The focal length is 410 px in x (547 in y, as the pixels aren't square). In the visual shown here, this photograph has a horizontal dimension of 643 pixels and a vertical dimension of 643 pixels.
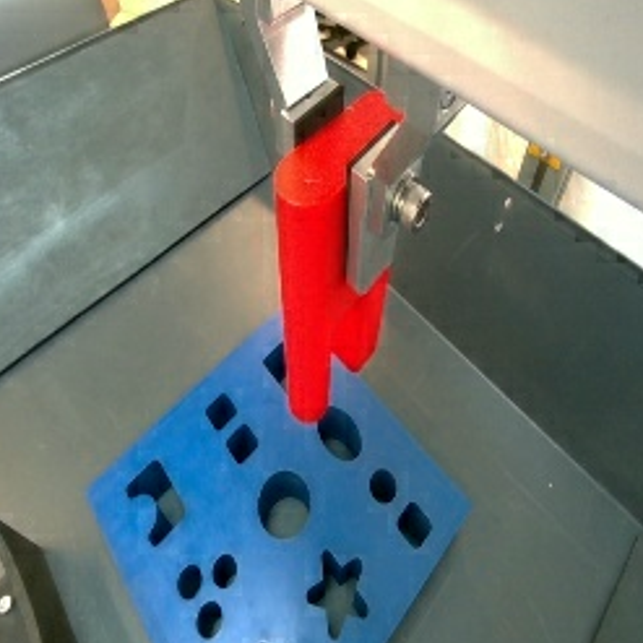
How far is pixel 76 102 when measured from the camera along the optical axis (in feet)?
1.529

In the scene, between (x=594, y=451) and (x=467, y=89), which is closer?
(x=467, y=89)

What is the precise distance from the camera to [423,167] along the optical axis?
1.401 feet

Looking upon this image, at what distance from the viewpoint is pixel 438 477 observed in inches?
13.43

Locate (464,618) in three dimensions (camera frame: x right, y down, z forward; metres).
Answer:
(0.119, 0.186, 0.335)

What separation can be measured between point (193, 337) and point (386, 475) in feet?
0.826

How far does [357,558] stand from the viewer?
312 millimetres

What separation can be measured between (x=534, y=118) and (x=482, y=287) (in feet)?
1.230

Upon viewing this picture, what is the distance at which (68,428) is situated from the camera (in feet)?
1.362

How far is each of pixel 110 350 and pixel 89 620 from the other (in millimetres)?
212

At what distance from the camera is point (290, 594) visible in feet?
0.981

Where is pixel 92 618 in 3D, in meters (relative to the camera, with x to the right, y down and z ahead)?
(-0.192, 0.187, 0.335)

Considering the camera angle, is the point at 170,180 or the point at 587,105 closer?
the point at 587,105

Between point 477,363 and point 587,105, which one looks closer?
point 587,105

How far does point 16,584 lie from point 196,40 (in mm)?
494

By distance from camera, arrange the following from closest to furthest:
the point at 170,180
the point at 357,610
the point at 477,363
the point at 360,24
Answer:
the point at 360,24 → the point at 357,610 → the point at 477,363 → the point at 170,180

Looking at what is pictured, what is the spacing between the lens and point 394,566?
0.309 metres

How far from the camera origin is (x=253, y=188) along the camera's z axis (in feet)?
1.941

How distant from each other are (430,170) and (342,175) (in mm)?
331

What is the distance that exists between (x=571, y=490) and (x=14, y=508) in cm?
52.9

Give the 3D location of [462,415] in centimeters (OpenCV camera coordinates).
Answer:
(14.6, 7.3, 42.3)

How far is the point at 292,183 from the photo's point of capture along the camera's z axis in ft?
0.392

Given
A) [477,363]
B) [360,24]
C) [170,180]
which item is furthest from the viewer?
[170,180]
